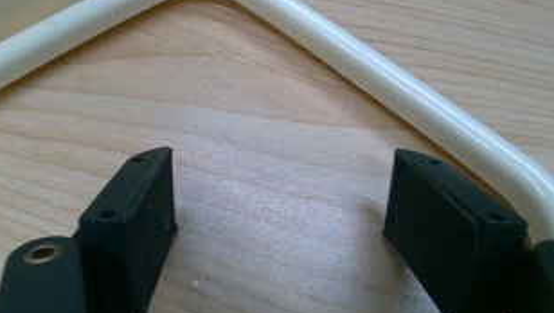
camera range to the point at (527, 143)	5 inches
distance from camera to the point at (490, 62)	6 inches
the point at (527, 143) to the point at (384, 283) straight line	3 inches
distance camera to the point at (256, 191)	4 inches
the point at (522, 18) ↔ the point at (256, 191) distance	5 inches
straight-line distance the point at (490, 62) to the point at (402, 164)	3 inches
